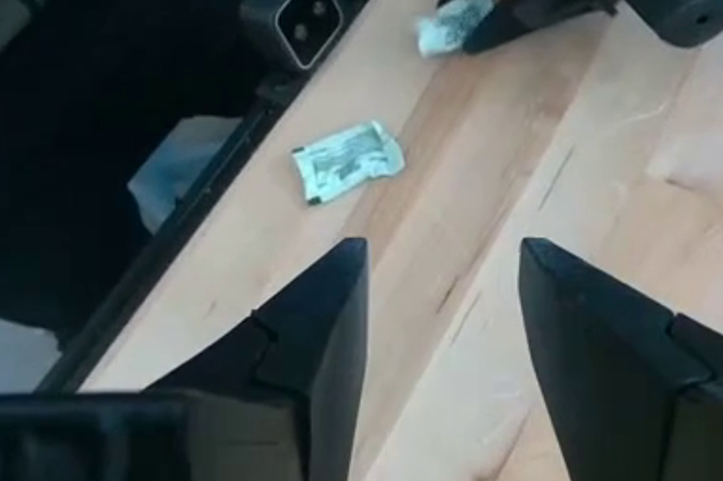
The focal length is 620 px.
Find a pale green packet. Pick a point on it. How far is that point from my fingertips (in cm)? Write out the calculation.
Where the fingertips would meet: at (458, 271), depth ≈ 10.9 cm
Pale green packet: at (353, 157), depth ≈ 31.6 cm
Ahead = object depth − fingertip depth = 31.6 − 10.9 = 20.7 cm
Right of the fingertips ≈ -3.3 cm
Down from the fingertips ≈ -2.3 cm
Total distance = √(ahead² + right² + down²) = √(20.7² + (-3.3)² + (-2.3)²) = 21.1 cm
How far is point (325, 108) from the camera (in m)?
0.34
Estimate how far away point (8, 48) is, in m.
0.64
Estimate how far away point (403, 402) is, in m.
0.26
